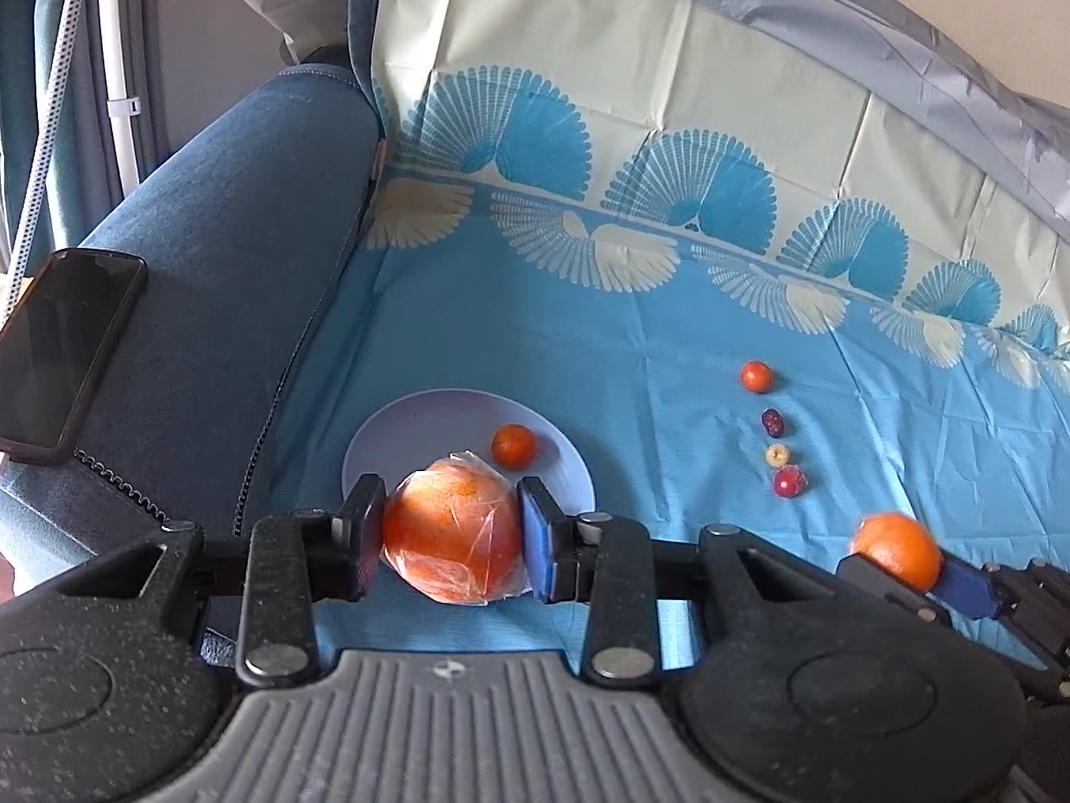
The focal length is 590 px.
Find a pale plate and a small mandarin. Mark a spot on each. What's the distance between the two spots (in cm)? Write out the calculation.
Pale plate: at (440, 424), depth ≈ 48.9 cm
Small mandarin: at (515, 446), depth ≈ 46.6 cm
Offset across the image ≈ 6.2 cm
Depth offset = 48.9 - 46.6 = 2.3 cm
Total distance = sqrt(offset across the image^2 + depth offset^2) = sqrt(6.2^2 + 2.3^2) = 6.6 cm
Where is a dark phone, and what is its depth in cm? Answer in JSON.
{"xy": [53, 357], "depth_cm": 27.3}
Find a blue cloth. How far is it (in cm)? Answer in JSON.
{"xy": [630, 373], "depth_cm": 59.4}
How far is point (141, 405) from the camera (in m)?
0.29
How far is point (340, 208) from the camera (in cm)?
60.1
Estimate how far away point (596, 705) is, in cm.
5.3
